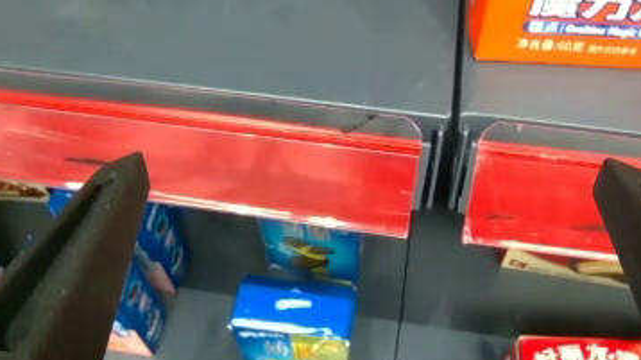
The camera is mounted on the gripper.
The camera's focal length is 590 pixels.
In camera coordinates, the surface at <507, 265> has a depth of 64.8cm.
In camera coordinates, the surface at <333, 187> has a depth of 22.8cm.
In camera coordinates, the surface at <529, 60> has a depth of 22.7cm.
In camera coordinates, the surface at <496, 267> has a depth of 65.2cm.
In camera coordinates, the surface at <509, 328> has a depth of 61.4cm.
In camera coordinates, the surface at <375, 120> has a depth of 21.6cm.
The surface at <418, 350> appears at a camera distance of 60.7cm.
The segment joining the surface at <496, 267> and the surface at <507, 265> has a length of 1.2cm.
